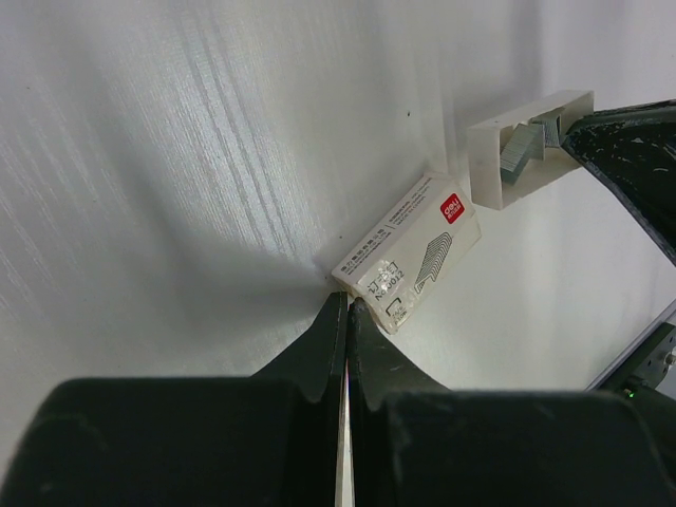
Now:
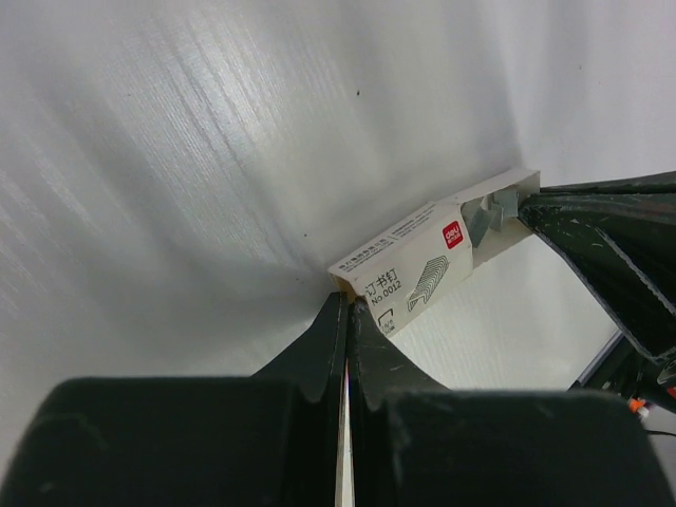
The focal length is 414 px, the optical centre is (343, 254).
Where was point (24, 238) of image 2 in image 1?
[98, 195]
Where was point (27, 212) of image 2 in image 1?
[106, 171]
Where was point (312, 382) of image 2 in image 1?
on the gripper
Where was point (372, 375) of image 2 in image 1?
on the gripper
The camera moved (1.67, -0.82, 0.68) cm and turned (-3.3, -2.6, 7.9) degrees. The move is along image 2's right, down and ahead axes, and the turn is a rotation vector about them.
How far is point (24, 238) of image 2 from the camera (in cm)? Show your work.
Match in image 1: (98, 195)
Lens distortion: small
Corrected for the turn = (98, 195) rotated by (3.3, 2.6, -7.9) degrees = (114, 205)
Disparity in x = 114 - 24 = 90 px
Pixels from centre = 114 - 343 = -229 px
Depth = (focal length · move right - pixels from centre · move ahead) / disparity = (414 · 1.67 - (-229) · 0.68) / 90 = (691.38 - (-155.72)) / 90 = 847.1 / 90 = 9.4 cm
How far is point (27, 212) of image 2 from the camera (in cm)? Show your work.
Match in image 1: (106, 171)
Lens distortion: small
Corrected for the turn = (106, 171) rotated by (3.3, 2.6, -7.9) degrees = (117, 180)
Disparity in x = 117 - 27 = 90 px
Pixels from centre = 117 - 343 = -226 px
Depth = (focal length · move right - pixels from centre · move ahead) / disparity = (414 · 1.67 - (-226) · 0.68) / 90 = (691.38 - (-153.68)) / 90 = 845.06 / 90 = 9.4 cm
